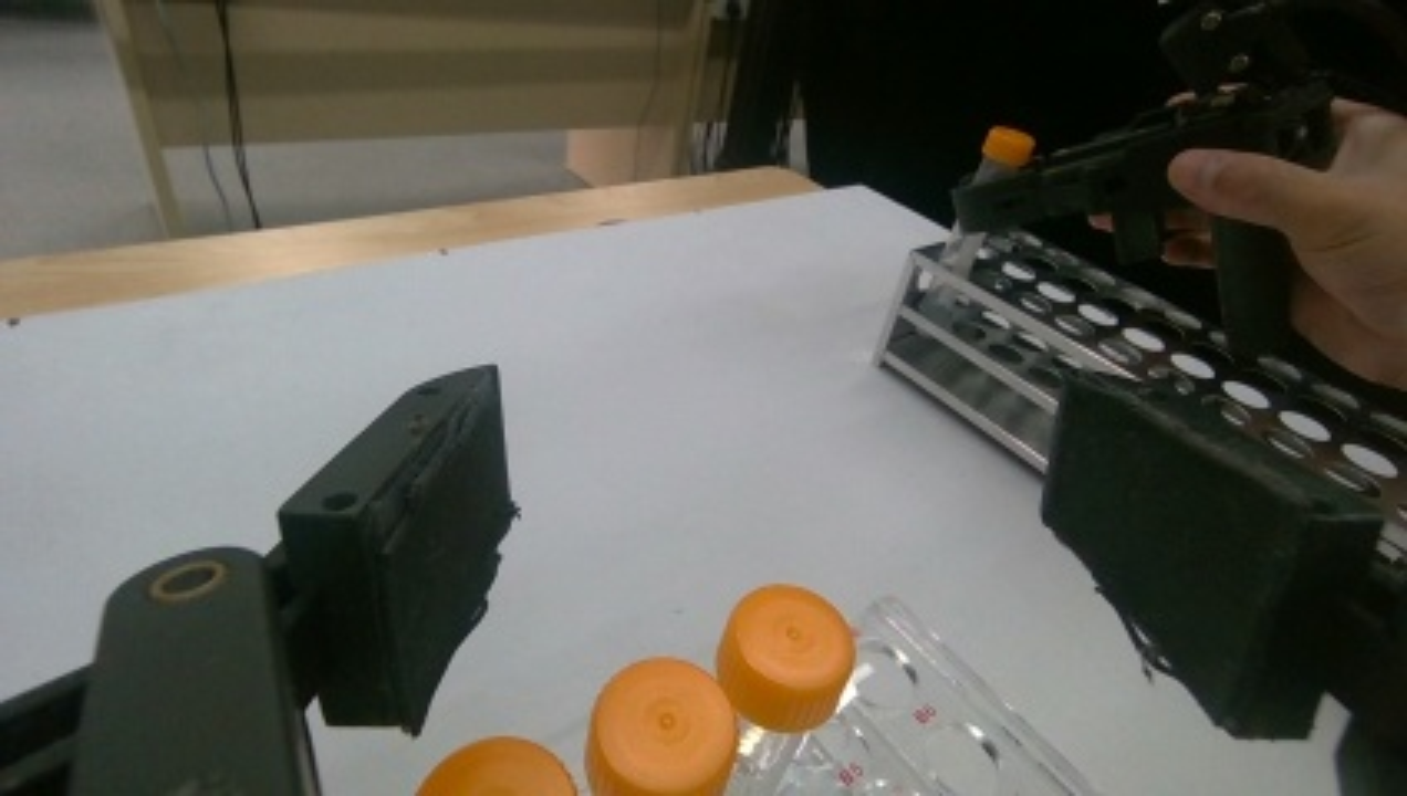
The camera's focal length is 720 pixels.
<question>To carry something from the orange cap near (x=788, y=641) over to the orange-capped graduated tube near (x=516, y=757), which direction in the camera image does the arm travel, left or right?</question>
<answer>left</answer>
<question>Suppose the picture is spun 180°: on which side of the orange cap near (x=788, y=641) does the orange-capped graduated tube land, right or left?</question>
<answer>right</answer>
